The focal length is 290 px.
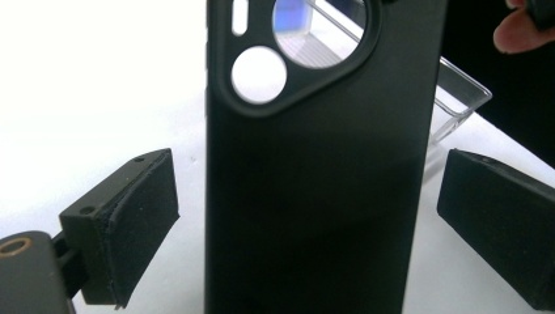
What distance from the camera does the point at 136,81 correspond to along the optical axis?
0.244 meters

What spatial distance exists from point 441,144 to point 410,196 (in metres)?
0.268

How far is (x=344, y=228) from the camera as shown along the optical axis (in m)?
0.101

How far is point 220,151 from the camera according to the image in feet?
0.311

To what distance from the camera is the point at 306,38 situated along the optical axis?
1.299 ft

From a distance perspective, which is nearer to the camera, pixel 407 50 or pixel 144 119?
pixel 407 50

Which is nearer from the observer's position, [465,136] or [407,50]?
[407,50]

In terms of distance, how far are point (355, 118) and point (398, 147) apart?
0.018 meters

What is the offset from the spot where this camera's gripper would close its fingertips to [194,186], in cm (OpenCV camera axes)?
(-6.7, 1.8, 8.3)

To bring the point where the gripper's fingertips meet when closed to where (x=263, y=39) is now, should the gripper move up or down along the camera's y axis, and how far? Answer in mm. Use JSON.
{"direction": "up", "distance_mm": 39}

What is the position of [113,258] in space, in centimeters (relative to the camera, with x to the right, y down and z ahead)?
(-3.6, 2.2, 6.2)

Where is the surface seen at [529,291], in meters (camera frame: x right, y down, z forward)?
(0.064, 0.034, 0.072)

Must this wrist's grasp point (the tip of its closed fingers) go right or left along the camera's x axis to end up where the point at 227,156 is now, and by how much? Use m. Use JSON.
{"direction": "left", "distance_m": 0.027}

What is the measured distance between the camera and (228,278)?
0.339ft

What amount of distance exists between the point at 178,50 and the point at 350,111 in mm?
254

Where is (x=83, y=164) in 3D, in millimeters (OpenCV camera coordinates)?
(-124, 4, 180)

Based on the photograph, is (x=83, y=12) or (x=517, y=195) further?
(x=83, y=12)

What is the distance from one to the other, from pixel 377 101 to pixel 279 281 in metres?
0.072

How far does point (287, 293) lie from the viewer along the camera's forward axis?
0.105 meters

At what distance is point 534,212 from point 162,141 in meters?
0.207

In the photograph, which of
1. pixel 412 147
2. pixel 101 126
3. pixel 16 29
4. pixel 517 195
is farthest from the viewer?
pixel 16 29

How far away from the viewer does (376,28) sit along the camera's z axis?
3.43 inches

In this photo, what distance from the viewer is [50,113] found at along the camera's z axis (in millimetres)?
197

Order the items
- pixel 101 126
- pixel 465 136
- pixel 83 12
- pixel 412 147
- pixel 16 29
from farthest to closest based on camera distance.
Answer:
pixel 465 136
pixel 83 12
pixel 16 29
pixel 101 126
pixel 412 147

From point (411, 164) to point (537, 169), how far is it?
381mm

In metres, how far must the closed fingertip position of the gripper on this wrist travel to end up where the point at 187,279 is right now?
0.099

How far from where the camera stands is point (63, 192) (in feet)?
0.542
